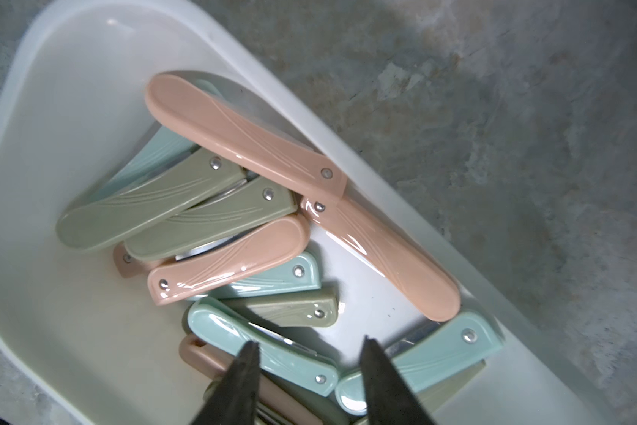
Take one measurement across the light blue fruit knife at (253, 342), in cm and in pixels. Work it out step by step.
Real size: about 9.6 cm
Edges: (190, 309), (335, 386)
Size in the image = sqrt((335 - 190)^2 + (386 - 309)^2) = 164 px
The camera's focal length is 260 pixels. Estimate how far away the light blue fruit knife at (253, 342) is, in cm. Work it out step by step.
Depth = focal length * real size / size in the image = 260 * 9.6 / 164 = 15.2 cm
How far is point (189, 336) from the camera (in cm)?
15.7
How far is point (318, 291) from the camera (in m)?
0.149
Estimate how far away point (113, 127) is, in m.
0.128
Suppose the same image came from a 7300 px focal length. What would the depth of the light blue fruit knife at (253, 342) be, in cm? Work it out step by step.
Depth = focal length * real size / size in the image = 7300 * 9.6 / 164 = 427.3 cm
